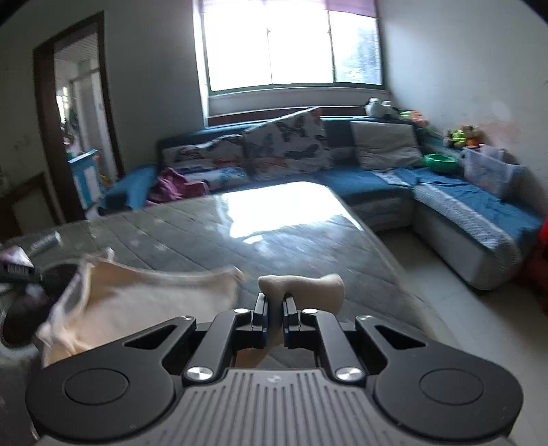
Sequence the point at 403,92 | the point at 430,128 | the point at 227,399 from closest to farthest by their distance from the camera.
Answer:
the point at 227,399 < the point at 430,128 < the point at 403,92

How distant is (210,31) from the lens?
1.919 m

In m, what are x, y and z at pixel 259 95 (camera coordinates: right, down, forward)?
(-0.157, -1.431, 2.273)

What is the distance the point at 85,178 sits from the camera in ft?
8.196

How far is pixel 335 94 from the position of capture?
2.345 m

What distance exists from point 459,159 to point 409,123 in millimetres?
608

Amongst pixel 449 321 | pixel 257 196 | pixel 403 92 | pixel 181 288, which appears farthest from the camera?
pixel 403 92

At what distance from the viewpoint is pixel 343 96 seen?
2.363 meters

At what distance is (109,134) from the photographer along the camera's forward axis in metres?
1.668

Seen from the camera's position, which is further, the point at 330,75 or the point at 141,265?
the point at 330,75

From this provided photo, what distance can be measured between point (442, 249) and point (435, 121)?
140.1 centimetres

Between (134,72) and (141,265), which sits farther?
(134,72)

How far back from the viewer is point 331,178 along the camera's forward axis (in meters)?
1.629

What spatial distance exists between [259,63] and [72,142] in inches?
108.89

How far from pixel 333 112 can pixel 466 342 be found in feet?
7.031

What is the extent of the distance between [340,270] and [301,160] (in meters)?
1.571

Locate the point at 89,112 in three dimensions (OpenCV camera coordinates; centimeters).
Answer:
(-297.4, -201.5, 288.2)

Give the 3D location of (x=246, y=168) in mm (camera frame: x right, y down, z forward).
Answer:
(-208, -499, 1773)

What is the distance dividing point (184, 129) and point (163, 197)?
2.430 ft

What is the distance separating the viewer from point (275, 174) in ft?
5.703

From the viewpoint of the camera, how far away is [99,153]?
3204mm

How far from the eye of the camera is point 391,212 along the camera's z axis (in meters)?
1.487

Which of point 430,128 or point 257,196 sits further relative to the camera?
point 430,128
